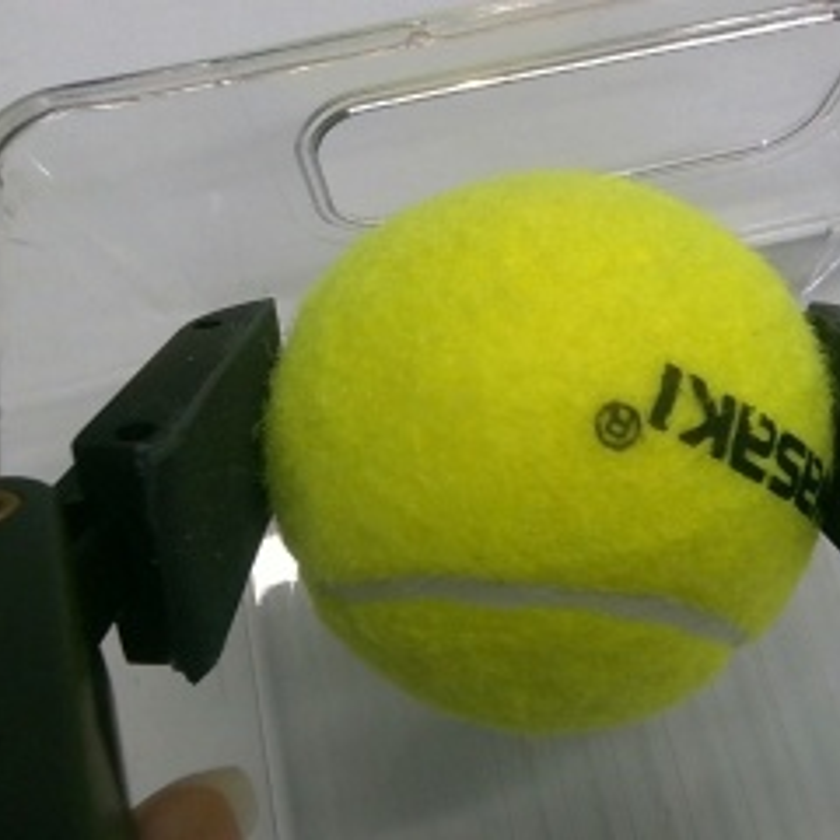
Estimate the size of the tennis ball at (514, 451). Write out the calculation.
Physical size ≈ 6.8 cm
Opposite edges: (267, 451), (827, 451)
Size in pixels = 827 - 267 = 560 px
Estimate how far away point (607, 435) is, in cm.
7.8
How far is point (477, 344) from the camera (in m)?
0.079
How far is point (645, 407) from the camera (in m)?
0.078
